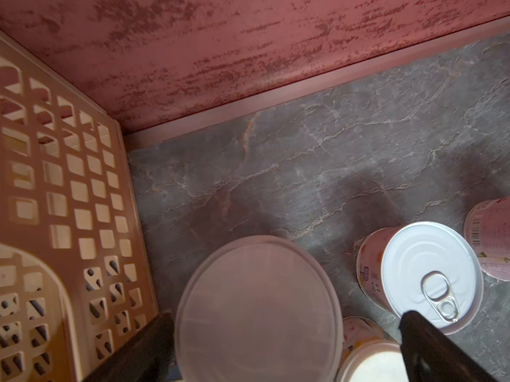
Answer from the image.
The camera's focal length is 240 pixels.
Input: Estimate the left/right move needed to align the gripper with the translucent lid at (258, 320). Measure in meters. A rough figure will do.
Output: 0.01 to the left
